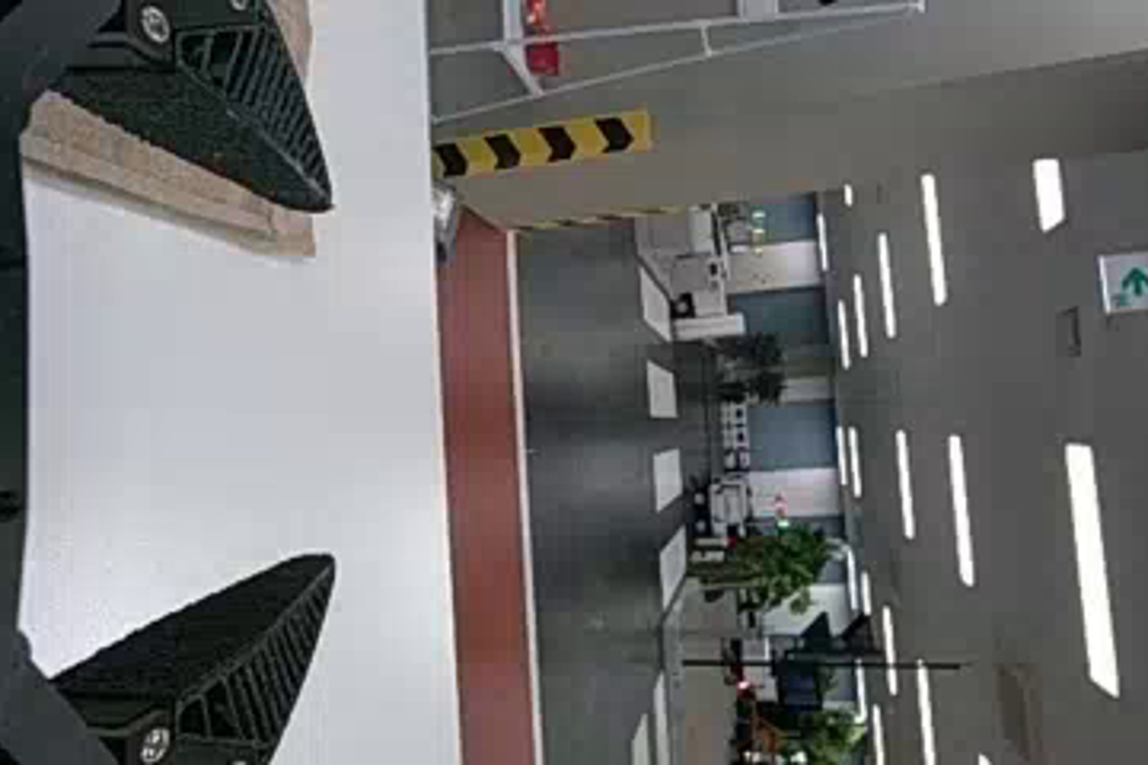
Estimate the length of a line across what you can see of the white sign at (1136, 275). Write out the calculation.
Actual size: about 22.2 cm
Edges: (1135, 252), (1139, 310)
Size in the image = sqrt((1139 - 1135)^2 + (310 - 252)^2) = 58 px
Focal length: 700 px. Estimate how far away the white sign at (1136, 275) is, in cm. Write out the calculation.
Depth = focal length * actual size / size in the image = 700 * 22.2 / 58 = 267.9 cm
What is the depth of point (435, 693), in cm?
56.0
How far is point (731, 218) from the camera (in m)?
10.076
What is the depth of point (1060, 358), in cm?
376.3
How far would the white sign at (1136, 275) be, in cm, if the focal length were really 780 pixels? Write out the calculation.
Depth = focal length * actual size / size in the image = 780 * 22.2 / 58 = 298.6 cm
